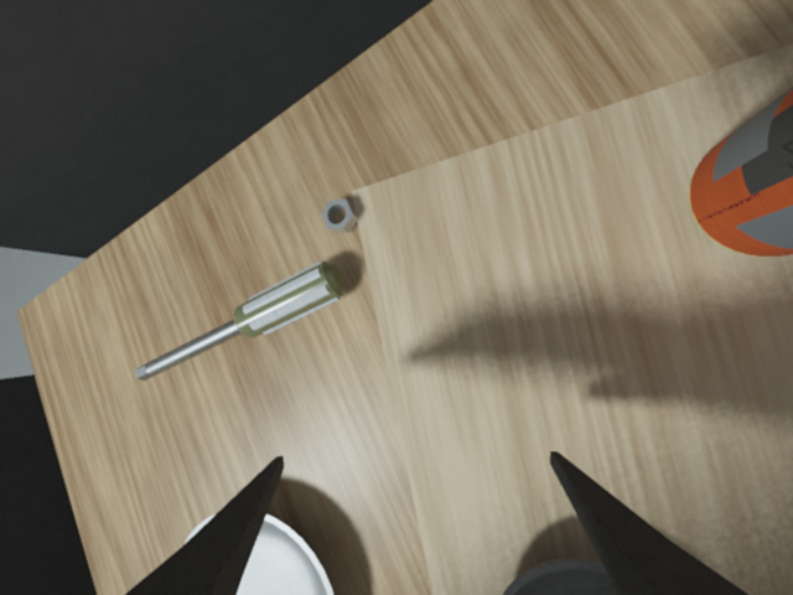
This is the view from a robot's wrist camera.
Aligning the TCP with the screwdriver requires a shift to the left.
Measured along the approach axis, the fingertips are short of the nut by 9cm.
The point at 47,242 is located 38cm from the end effector's fingertips.
To reach the nut, the hand has to go left.
The along-axis distance from the fingertips to the screwdriver works out to 6cm.
Of the two candidates, the point at 156,332 and the point at 73,348, the one nearest the TCP is the point at 156,332.
